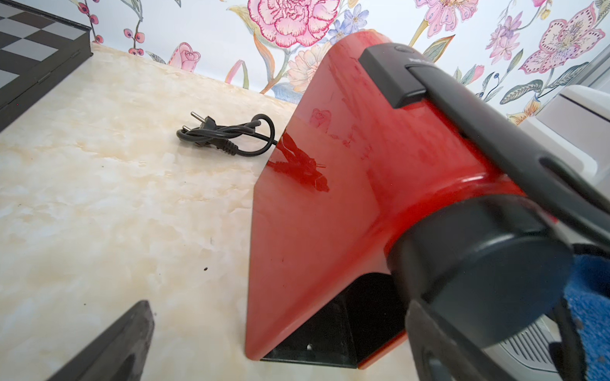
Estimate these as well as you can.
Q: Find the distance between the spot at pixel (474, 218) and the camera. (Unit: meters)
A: 0.098 meters
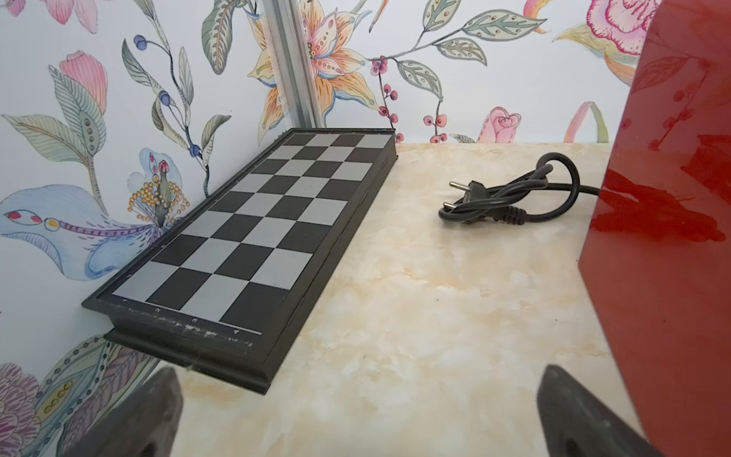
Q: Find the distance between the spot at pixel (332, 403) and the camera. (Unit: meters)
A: 0.236 meters
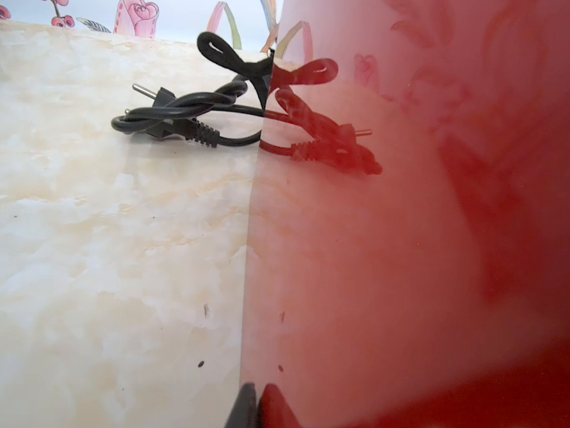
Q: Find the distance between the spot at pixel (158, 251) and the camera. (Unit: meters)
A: 0.199 meters
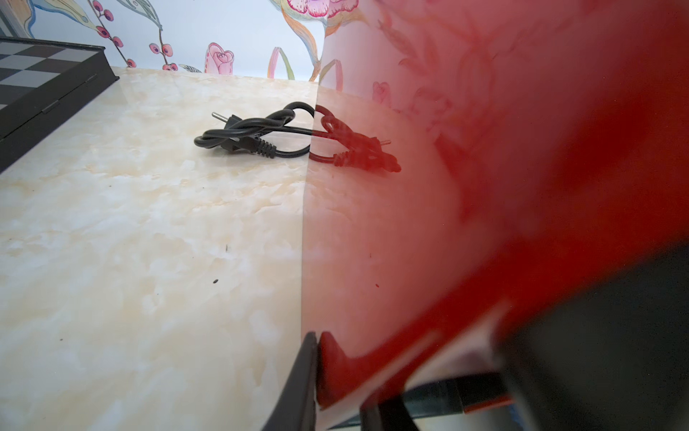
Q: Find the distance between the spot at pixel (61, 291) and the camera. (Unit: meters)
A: 0.162 meters
